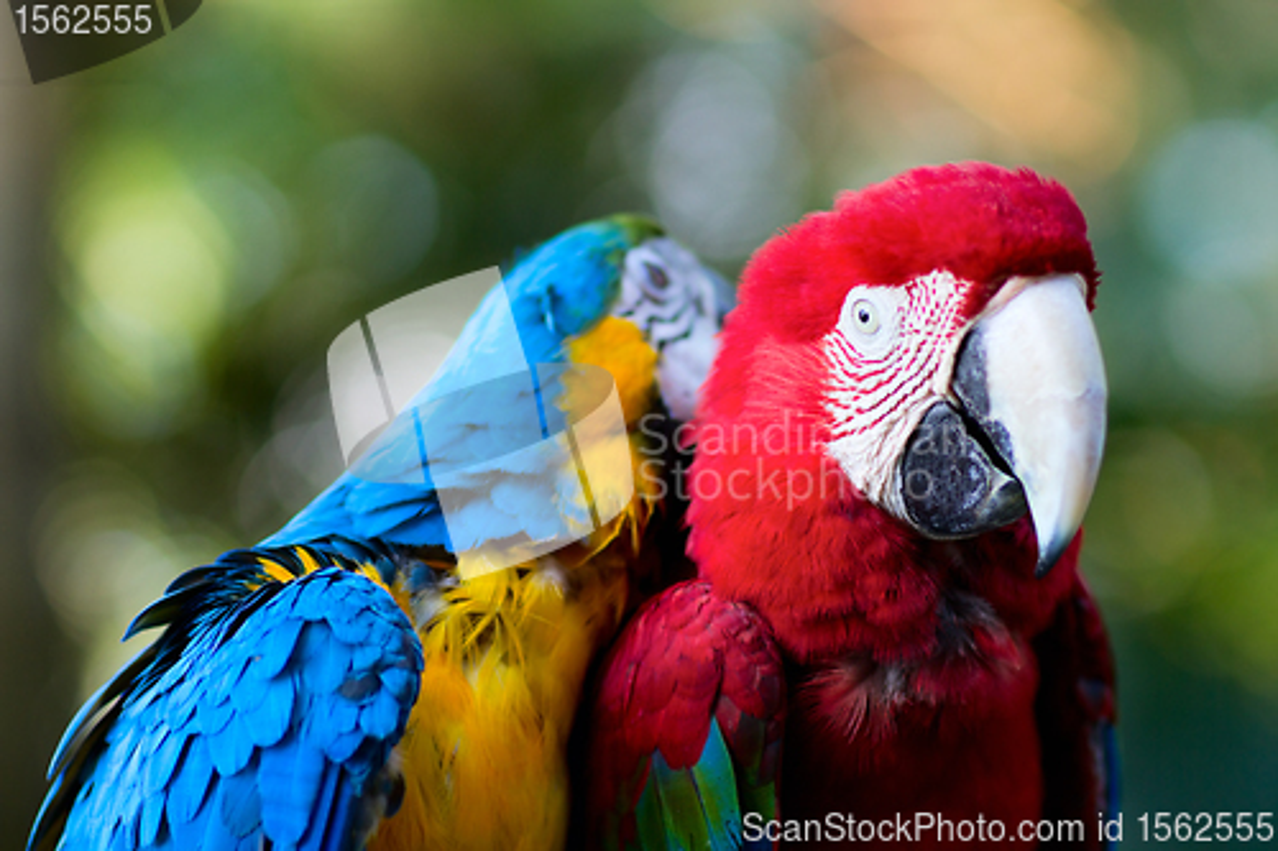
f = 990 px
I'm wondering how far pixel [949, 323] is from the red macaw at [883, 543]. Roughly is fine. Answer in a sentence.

The distance of the red macaw at [883, 543] from pixel [949, 323] is about 3 inches.

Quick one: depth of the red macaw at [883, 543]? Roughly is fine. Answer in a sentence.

The red macaw at [883, 543] has a depth from the camera of 12 inches.

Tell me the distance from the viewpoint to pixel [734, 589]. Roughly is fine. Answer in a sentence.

Pixel [734, 589] is at a depth of 13 inches.

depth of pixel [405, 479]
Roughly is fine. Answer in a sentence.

The camera depth at pixel [405, 479] is 13 inches.

